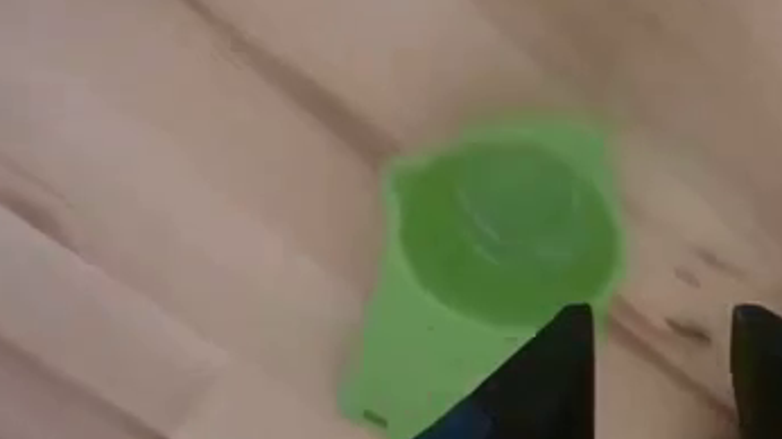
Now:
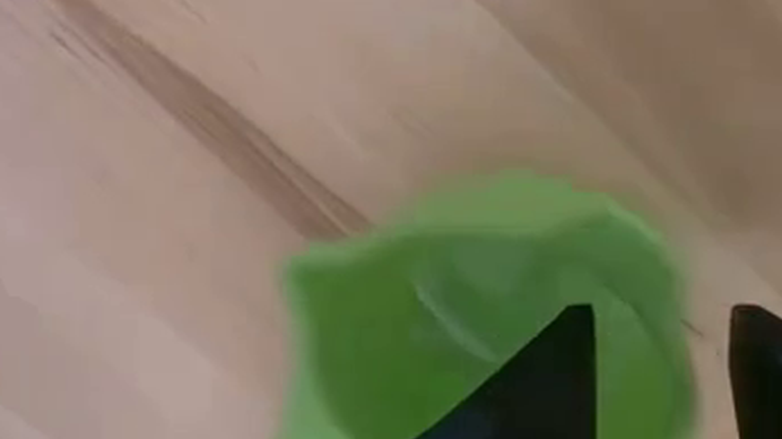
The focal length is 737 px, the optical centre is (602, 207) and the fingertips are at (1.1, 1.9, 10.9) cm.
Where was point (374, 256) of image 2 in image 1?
[427, 169]
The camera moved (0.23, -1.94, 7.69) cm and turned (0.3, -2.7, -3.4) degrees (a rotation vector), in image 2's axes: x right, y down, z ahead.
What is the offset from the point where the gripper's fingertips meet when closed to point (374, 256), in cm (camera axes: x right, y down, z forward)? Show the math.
Match in image 1: (427, 169)
Lens distortion: small
With the camera's turn undone = (427, 169) rotated by (-0.3, 2.7, 3.4) degrees = (466, 164)
Shift in x = 466 - 374 = 92 px
Pixels from centre = 466 - 602 = -136 px
Depth = (focal length * move right - pixels from centre * move ahead) / shift = (737 * 0.23 - (-136) * 7.69) / 92 = (169.51 - (-1045.84)) / 92 = 1215.35 / 92 = 13.2 cm
Right of the camera = (x - centre x) * depth / focal length = (374 - 602) * 13.2 / 737 = -4.1 cm
Down from the camera = (y - centre y) * depth / focal length = (256 - 207) * 13.2 / 737 = 0.9 cm
Offset = (right, down, depth) - fingertips = (-4.1, 0.9, 13.2) - (1.1, 1.9, 10.9) = (-5.2, -1.0, 2.3) cm
Between the fingers? no
